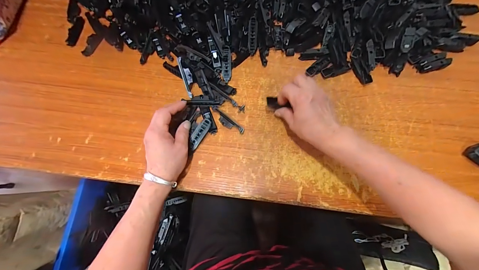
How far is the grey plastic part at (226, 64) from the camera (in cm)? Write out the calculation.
Endpoints: (226, 45), (226, 82)
Physical size ≈ 7.9 cm
Apparent size = 82 − 45 = 37 px
Focal length ≈ 210 px
Distance = focal length × physical size / apparent size = 210 × 7.9 / 37 = 44.8 cm
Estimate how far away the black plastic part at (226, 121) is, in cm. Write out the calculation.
Endpoints: (211, 107), (243, 133)
Physical size ≈ 8.0 cm
Apparent size = √((243 − 211)² + (133 − 107)²) = 41 px
Distance = focal length × physical size / apparent size = 210 × 8.0 / 41 = 41.0 cm
